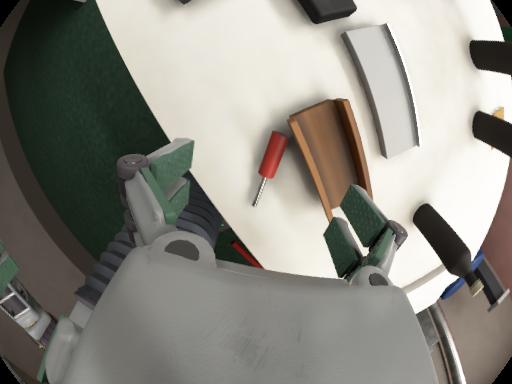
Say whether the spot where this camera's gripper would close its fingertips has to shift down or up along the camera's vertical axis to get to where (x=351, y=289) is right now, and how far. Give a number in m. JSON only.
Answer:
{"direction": "down", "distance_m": 0.024}

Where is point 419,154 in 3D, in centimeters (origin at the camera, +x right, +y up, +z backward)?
(33.6, 7.7, -26.5)

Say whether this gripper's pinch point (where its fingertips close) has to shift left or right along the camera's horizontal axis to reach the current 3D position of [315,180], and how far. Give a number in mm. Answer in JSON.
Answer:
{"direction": "right", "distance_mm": 74}

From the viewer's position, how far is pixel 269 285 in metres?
0.034

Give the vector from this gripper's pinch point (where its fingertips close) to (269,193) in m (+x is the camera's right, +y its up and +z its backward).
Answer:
(0.016, -0.002, -0.202)

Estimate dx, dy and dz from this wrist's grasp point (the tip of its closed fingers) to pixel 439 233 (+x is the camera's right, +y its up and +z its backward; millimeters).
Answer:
(385, -88, -115)

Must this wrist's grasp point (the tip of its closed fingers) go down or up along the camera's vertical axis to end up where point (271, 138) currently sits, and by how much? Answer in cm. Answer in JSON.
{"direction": "up", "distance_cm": 7.9}

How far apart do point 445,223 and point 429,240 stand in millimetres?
55

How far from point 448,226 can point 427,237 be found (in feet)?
0.196

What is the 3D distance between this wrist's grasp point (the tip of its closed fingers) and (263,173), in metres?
0.156

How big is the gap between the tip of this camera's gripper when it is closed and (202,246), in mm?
91

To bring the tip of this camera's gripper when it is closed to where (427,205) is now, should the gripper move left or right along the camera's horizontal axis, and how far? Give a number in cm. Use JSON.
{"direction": "right", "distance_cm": 41.2}

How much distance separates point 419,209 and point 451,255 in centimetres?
15.0

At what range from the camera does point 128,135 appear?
3.685 feet

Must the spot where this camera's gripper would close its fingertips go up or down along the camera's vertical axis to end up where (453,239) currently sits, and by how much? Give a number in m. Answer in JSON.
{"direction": "down", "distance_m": 0.096}

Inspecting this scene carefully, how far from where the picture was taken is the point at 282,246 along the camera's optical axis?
398 millimetres

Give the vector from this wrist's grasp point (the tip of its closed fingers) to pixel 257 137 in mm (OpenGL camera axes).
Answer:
(-6, 87, -151)

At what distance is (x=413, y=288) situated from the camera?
0.491 metres

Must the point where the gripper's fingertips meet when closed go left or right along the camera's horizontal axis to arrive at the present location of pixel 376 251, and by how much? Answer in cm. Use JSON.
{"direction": "right", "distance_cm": 3.9}

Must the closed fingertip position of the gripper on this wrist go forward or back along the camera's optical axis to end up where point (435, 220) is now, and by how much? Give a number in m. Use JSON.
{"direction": "forward", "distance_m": 0.139}
